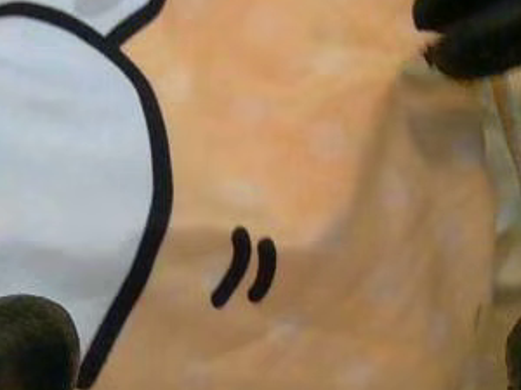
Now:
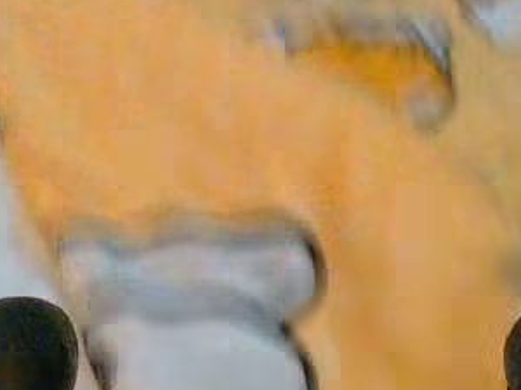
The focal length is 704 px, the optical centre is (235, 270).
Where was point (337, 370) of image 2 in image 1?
[184, 86]
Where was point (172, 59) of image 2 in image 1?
out of view
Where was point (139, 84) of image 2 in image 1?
out of view
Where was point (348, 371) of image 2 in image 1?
[197, 87]
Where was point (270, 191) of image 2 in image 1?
out of view
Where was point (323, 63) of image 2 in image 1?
out of view
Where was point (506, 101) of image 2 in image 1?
out of view
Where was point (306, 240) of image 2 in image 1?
out of view
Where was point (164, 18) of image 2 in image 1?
out of view
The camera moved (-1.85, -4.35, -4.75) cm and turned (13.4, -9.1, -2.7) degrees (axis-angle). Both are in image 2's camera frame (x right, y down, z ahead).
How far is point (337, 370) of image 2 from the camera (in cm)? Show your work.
Match in image 1: (184, 86)
Lens distortion: small
With the camera's turn undone = (184, 86) rotated by (-13.4, 9.1, 2.7) degrees = (301, 255)
Parallax in y = 255 - 370 = -115 px
Pixels from centre = 255 - 270 = -15 px
Depth = (focal length * move down - pixels from centre * move ahead) / parallax = (704 * (-4.35) - (-15) * (-4.75)) / (-115) = (-3062.4 - 71.25) / (-115) = -3133.65 / (-115) = 27.2 cm
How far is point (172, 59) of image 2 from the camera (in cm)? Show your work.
Match in image 1: out of view, so can't triangulate
Depth ≈ 34.7 cm
